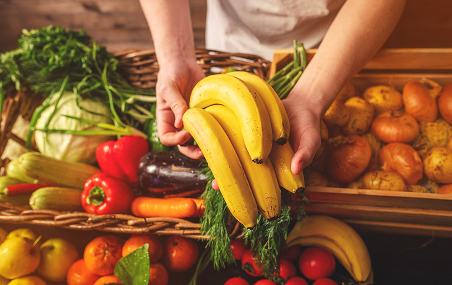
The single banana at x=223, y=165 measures three centimetres across.
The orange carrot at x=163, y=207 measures three centimetres across.
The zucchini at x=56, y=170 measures five centimetres across.
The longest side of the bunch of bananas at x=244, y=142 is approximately eighteen centimetres.
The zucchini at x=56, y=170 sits sixty-five centimetres from the camera.
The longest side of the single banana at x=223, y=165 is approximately sixteen centimetres.
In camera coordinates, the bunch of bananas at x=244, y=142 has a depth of forty-three centimetres.
